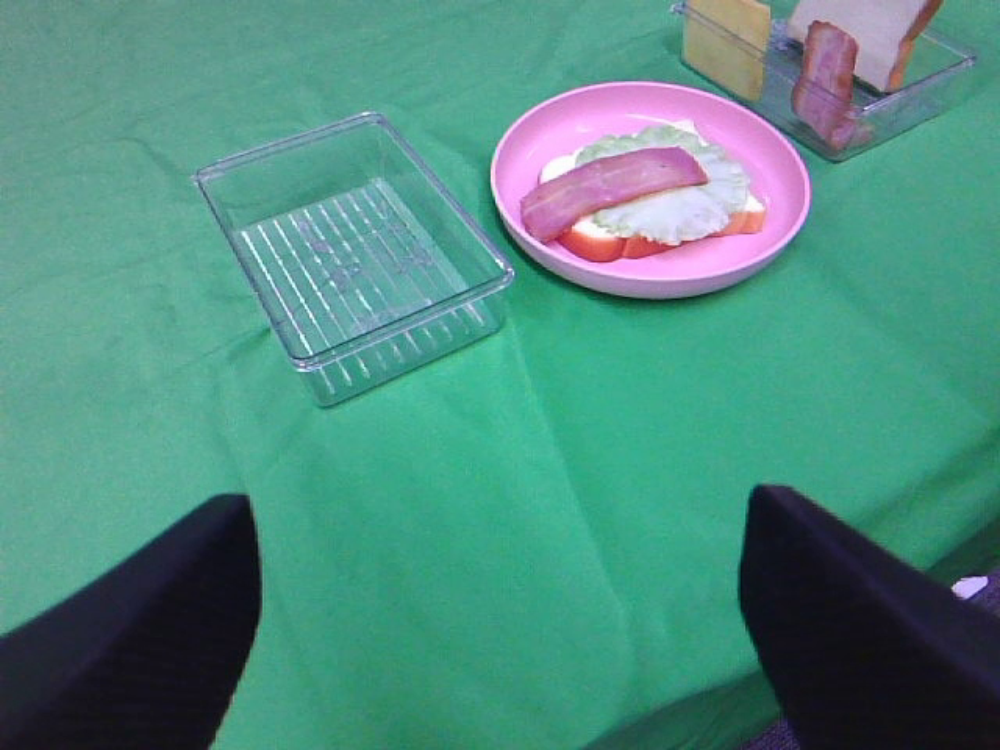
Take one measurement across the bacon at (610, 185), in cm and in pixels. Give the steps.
True span ≈ 12.2 cm
Edges: (523, 218), (691, 156)
Span in the image = √((691 - 523)² + (218 - 156)²) = 179 px
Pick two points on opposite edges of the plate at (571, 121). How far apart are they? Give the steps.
True span ≈ 20.7 cm
Edges: (492, 189), (810, 189)
Span in the image = 810 - 492 = 318 px
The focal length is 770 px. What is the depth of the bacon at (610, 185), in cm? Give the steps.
Distance = focal length · true span / span in the image = 770 · 12.2 / 179 = 52.5 cm
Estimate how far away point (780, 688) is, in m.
0.108
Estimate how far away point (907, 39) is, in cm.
59.6
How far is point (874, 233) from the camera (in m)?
0.524
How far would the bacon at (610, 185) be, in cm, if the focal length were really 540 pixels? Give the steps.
Distance = focal length · true span / span in the image = 540 · 12.2 / 179 = 36.8 cm
